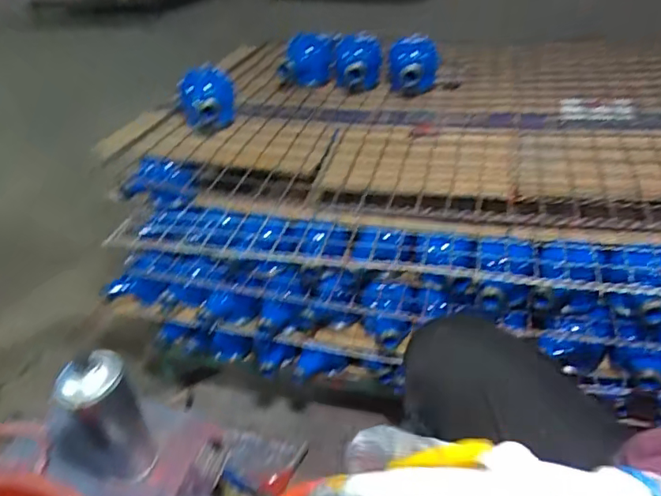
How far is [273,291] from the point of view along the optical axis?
79.9 centimetres

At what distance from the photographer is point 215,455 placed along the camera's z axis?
0.667 m

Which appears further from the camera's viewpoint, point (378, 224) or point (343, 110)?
point (343, 110)

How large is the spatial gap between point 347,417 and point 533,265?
47.3 centimetres

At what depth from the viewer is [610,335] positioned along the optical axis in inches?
26.88

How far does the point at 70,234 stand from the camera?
179.7 cm

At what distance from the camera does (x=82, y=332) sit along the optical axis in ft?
3.699

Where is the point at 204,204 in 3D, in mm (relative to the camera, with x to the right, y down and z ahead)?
(-200, -69, 810)

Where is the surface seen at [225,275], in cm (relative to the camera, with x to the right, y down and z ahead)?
(-17.2, 4.5, 83.7)

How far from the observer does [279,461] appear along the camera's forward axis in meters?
0.897

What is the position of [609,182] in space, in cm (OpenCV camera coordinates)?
(35.2, -8.2, 64.5)

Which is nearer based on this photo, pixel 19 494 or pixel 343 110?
pixel 19 494

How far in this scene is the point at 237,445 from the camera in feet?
3.149

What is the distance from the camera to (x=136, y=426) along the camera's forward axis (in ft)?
1.928

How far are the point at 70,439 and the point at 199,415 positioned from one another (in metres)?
0.167

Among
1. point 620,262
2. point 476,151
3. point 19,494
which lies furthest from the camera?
point 476,151

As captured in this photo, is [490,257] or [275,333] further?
[275,333]

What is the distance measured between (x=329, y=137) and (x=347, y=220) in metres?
0.144

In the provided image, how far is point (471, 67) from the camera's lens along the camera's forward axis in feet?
3.231

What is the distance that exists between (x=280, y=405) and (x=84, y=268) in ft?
3.783

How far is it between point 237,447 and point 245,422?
0.051 m

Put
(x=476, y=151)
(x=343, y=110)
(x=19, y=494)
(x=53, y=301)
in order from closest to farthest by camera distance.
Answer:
1. (x=19, y=494)
2. (x=476, y=151)
3. (x=343, y=110)
4. (x=53, y=301)

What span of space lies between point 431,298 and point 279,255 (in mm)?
240
